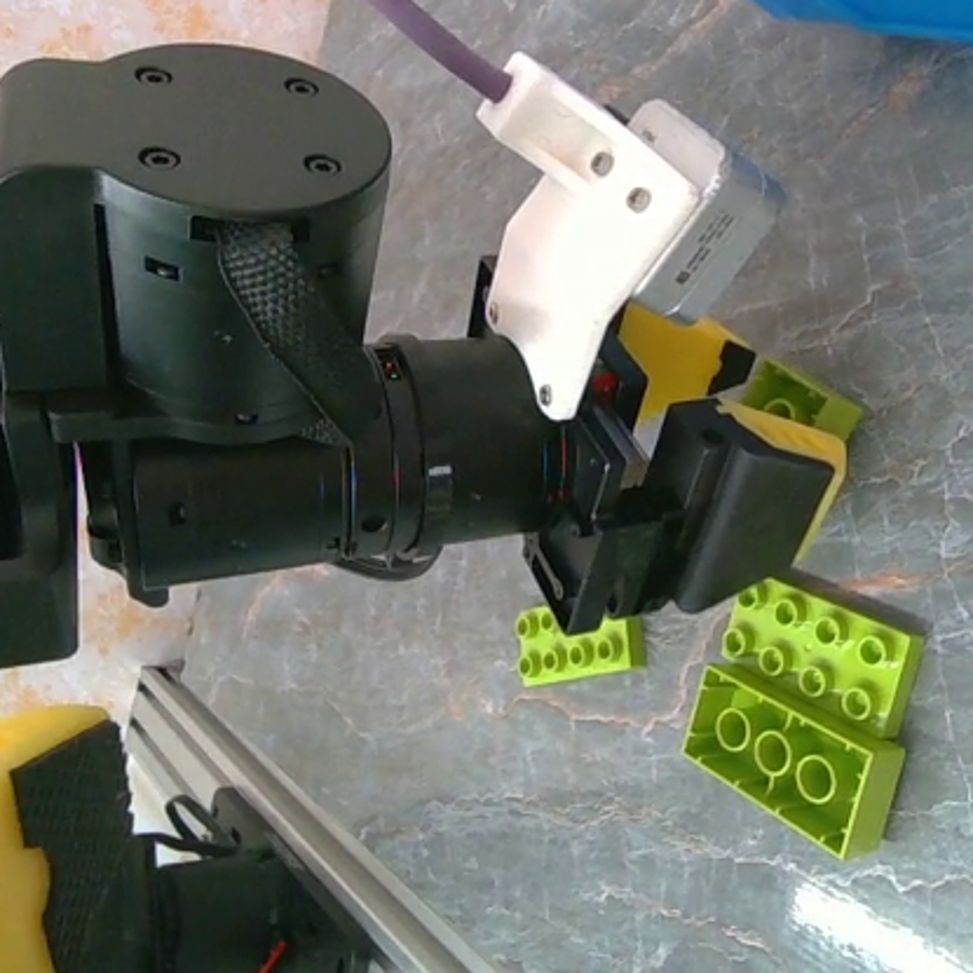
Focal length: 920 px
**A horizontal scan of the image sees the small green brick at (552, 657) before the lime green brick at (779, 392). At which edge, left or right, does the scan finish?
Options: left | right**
right

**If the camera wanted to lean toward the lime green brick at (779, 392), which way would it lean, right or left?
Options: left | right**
right

